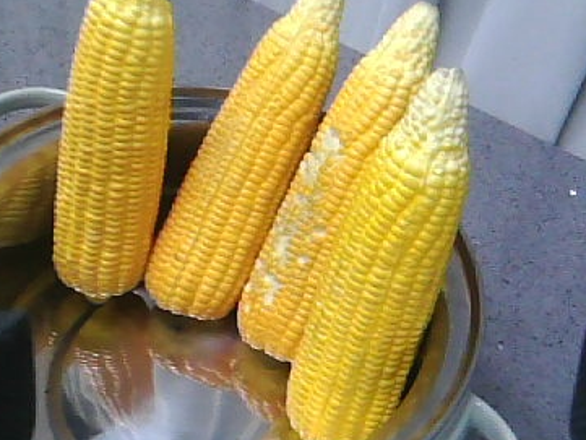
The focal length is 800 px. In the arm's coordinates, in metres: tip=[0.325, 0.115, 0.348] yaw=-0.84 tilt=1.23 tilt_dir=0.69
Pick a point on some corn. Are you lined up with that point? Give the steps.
Corn: pixel (234, 158)
Where the gripper would land if lowered straight down: below the image
Error right in the image ≈ -0.018 m
Error up in the image ≈ 0.226 m
Image right, in the arm's axes = (cos(yaw), sin(yaw)) = (cos(-0.84), sin(-0.84)) = (0.667, -0.745)
Image up, in the arm's axes = (-sin(yaw), cos(yaw)) = (0.745, 0.667)
Move = error right * image right + error up * image up = -0.018 * (0.667, -0.745) + 0.226 * (0.745, 0.667) = (0.156, 0.164) m
New position = tip + move = (0.325, 0.115) + (0.156, 0.164) = (0.481, 0.279) m
Length of the move = sqrt(0.156^2 + 0.164^2) = 0.226 m
Lined up (within 0.02 m)? 0.226 >= 0.02, so no
